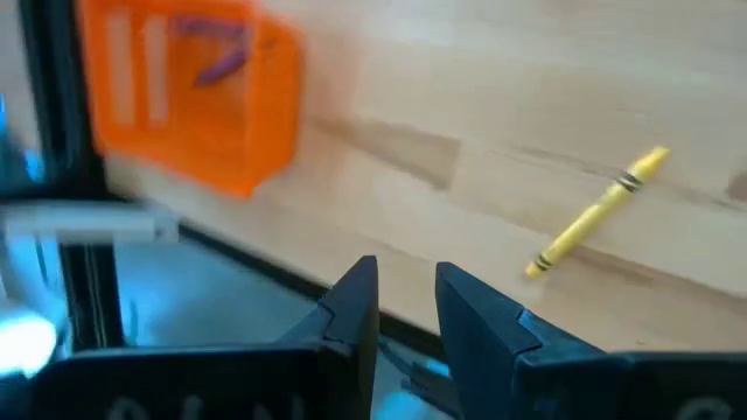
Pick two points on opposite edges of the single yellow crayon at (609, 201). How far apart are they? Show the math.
Real span ≈ 9.5 cm
Edge pixels: (531, 278), (666, 147)
Apparent span = √((666 − 531)² + (278 − 147)²) = 188 px
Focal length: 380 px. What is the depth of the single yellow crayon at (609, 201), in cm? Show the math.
Distance = focal length × real span ÷ apparent span = 380 × 9.5 ÷ 188 = 19.2 cm
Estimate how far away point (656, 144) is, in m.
0.18
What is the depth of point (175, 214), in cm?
35.4
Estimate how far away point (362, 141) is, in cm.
24.8
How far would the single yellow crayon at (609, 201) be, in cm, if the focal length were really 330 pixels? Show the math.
Distance = focal length × real span ÷ apparent span = 330 × 9.5 ÷ 188 = 16.7 cm
